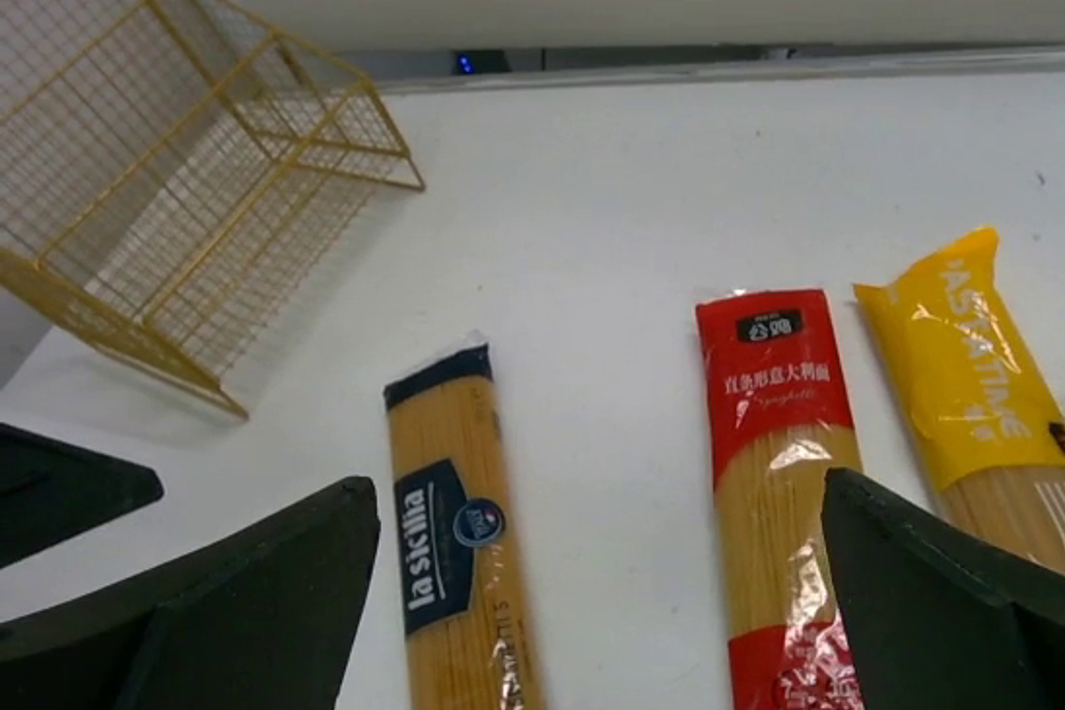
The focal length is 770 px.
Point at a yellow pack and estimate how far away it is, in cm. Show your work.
Position in the image: (974, 393)
Opposite edges: (896, 391), (1025, 346)
Span in pixels = √((1025 - 896)² + (391 - 346)²) = 137 px
True span ≈ 7.3 cm
Distance = focal length × true span / span in pixels = 770 × 7.3 / 137 = 41.0 cm
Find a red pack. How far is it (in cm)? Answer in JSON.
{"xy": [780, 411], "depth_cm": 43.6}
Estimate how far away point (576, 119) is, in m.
0.688
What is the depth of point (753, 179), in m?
0.591
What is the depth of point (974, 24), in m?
0.630
